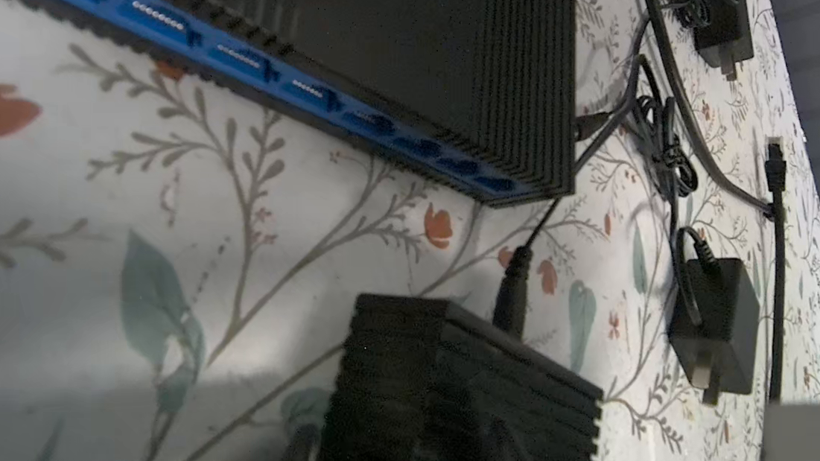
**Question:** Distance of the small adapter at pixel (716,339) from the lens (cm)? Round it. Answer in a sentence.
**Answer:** From where the picture was taken, the small adapter at pixel (716,339) is about 22 cm away.

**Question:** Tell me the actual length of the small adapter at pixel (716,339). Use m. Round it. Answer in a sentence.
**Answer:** The estimated length of the small adapter at pixel (716,339) is 0.06 m.

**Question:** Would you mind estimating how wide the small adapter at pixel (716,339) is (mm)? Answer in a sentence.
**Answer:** Side to side, the width of the small adapter at pixel (716,339) is about 41 mm.

